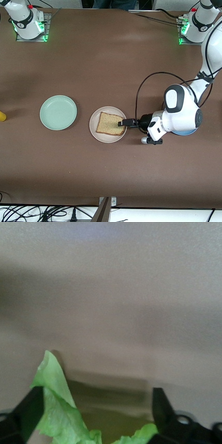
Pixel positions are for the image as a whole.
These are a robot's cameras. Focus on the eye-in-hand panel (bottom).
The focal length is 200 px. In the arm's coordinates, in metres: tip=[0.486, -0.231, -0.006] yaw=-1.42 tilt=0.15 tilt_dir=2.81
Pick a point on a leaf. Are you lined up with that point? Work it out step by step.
Leaf: pixel (58, 402)
Where the gripper would land: (100, 393)
Gap right in the image ≈ -0.032 m
Gap up in the image ≈ -0.002 m
Image right, in the arm's axes = (cos(yaw), sin(yaw)) = (cos(-1.42), sin(-1.42)) = (0.150, -0.989)
Image up, in the arm's axes = (-sin(yaw), cos(yaw)) = (0.989, 0.150)
Move = gap right × image right + gap up × image up = -0.032 × (0.150, -0.989) + (-0.002) × (0.989, 0.150) = (-0.007, 0.031) m
Goal = tip + move = (0.486, -0.231) + (-0.007, 0.031) = (0.479, -0.200) m
Length of the move = √((-0.007)² + 0.031²) = 0.032 m
Lined up (within 0.02 m)? 0.032 ≥ 0.02, so no
